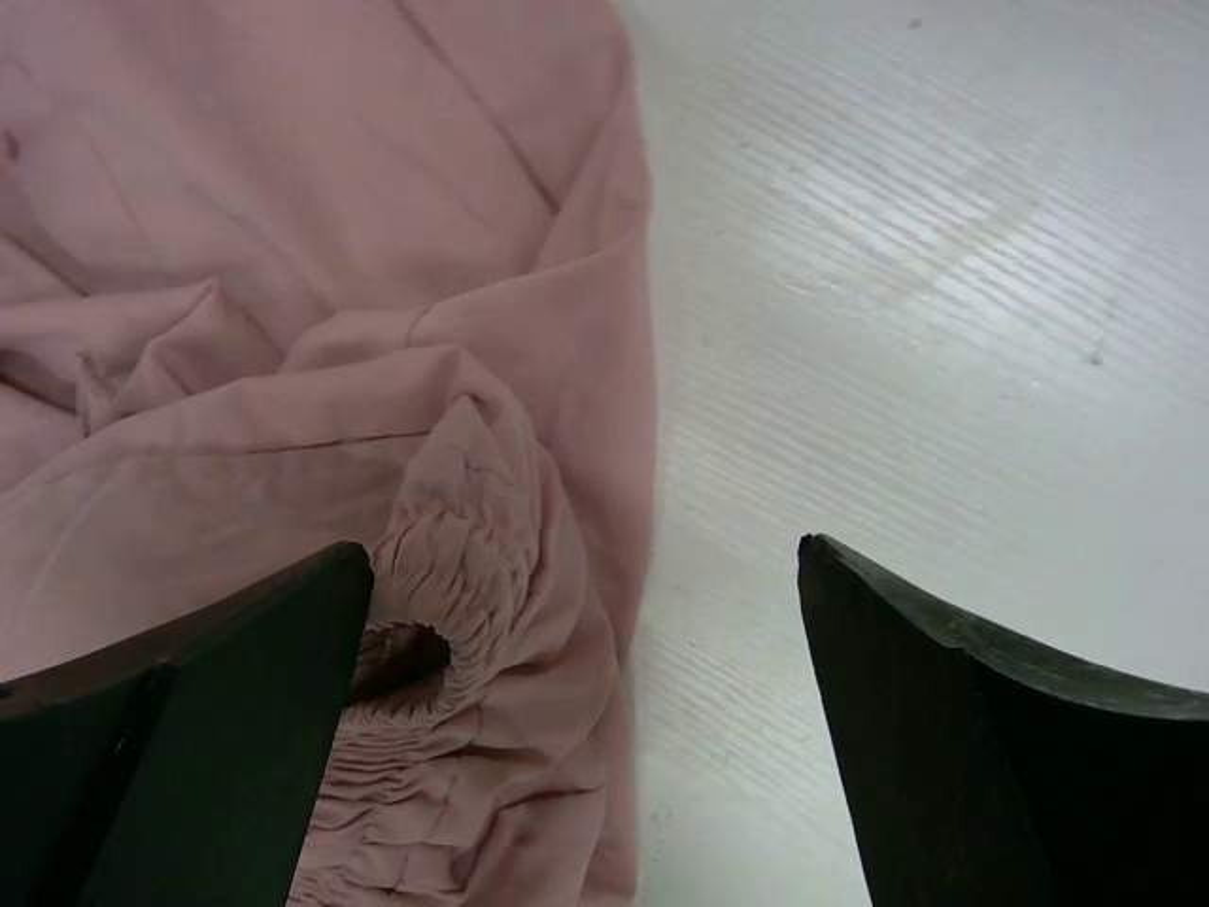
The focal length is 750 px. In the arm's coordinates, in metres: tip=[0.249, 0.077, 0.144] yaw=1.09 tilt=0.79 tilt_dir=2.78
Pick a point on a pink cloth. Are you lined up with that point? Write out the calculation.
Pink cloth: at (325, 282)
Going straight down, the gripper lands at: (633, 487)
Gap right in the picture ≈ -0.101 m
Gap up in the picture ≈ 0.070 m
Picture right, in the arm's axes = (cos(yaw), sin(yaw)) = (cos(1.09), sin(1.09)) = (0.462, 0.887)
Picture up, in the arm's axes = (-sin(yaw), cos(yaw)) = (-0.887, 0.462)
Move = gap right × picture right + gap up × picture up = -0.101 × (0.462, 0.887) + 0.070 × (-0.887, 0.462) = (-0.109, -0.057) m
New position = tip + move = (0.249, 0.077) + (-0.109, -0.057) = (0.140, 0.020) m
Distance to move = √((-0.109)² + (-0.057)²) = 0.123 m
Lined up (within 0.02 m)? 0.123 ≥ 0.02, so no
